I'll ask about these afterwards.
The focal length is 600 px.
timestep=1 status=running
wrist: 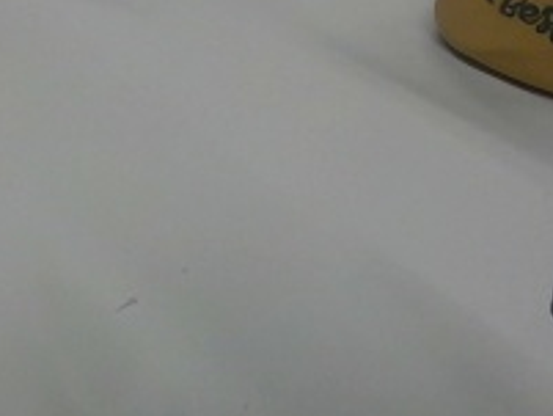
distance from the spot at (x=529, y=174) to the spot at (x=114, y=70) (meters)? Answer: 0.15
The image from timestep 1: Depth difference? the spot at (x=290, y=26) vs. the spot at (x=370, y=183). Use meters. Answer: 0.06
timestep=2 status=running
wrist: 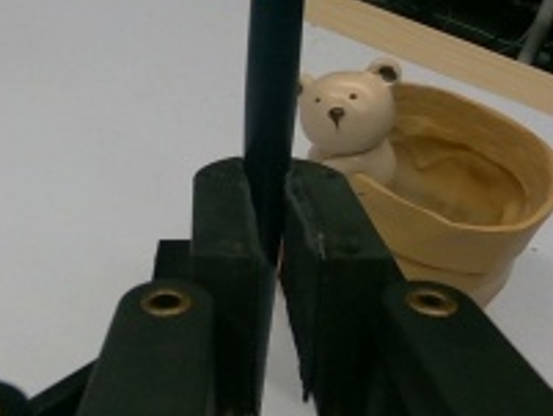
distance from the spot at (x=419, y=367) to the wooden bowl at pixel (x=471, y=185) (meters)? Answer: 0.18
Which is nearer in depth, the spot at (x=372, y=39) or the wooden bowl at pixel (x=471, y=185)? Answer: wooden bowl at pixel (x=471, y=185)
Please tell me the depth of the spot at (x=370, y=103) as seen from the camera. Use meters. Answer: 0.17
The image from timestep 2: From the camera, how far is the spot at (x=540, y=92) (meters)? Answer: 0.43
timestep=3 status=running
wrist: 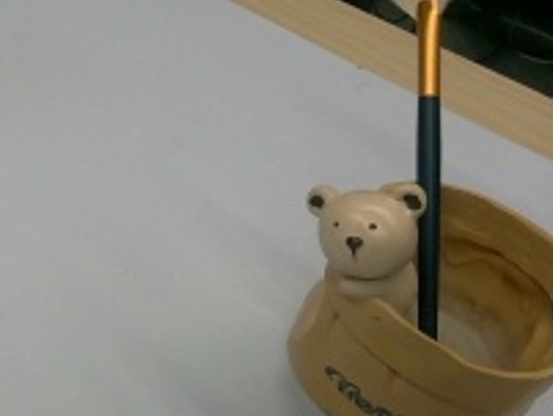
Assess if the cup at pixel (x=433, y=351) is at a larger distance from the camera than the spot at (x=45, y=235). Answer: No
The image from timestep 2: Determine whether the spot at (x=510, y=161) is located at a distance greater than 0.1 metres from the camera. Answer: Yes
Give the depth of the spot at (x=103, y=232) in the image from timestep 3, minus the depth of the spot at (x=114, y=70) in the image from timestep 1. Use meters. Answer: 0.06
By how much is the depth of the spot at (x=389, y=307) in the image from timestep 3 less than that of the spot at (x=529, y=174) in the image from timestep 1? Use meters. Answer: 0.03
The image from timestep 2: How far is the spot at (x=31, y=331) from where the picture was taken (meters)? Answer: 0.22
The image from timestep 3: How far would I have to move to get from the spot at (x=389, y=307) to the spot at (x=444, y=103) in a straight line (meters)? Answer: 0.28
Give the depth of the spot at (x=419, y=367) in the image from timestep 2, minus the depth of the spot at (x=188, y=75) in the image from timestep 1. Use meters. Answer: -0.16
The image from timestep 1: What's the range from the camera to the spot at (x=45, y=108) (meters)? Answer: 0.21
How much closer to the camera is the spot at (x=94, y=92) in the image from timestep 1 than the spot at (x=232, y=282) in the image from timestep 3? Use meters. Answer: 0.05
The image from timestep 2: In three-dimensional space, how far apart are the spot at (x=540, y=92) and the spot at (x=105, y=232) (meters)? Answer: 0.32
